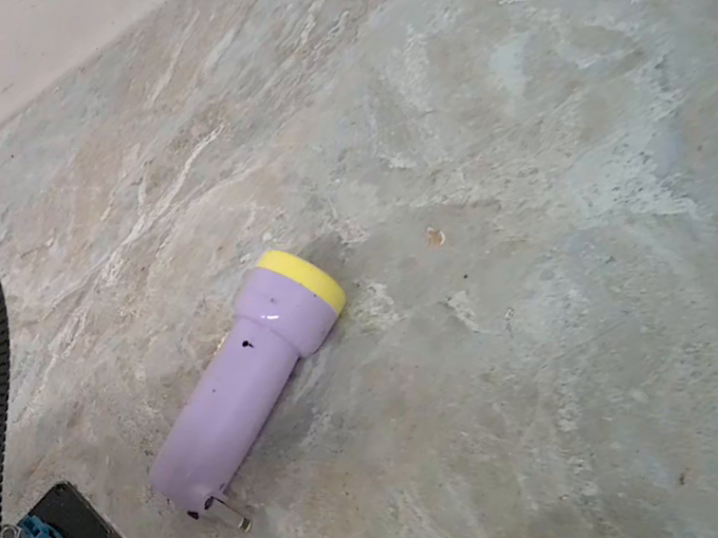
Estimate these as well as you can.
depth from camera for the surface at (389, 340)
(Unit: meters) Answer in JSON.
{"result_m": 0.353}

Please compute the straight-line distance between the surface at (68, 465) and the surface at (559, 106). (Unit: meters) Answer in JSON.
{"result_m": 0.297}

The surface at (204, 422) is how far from the camera? (Unit: meters) Answer in JSON.
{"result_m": 0.327}

The surface at (563, 325) is how far from the camera? (Unit: meters) Answer in JSON.
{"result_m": 0.329}

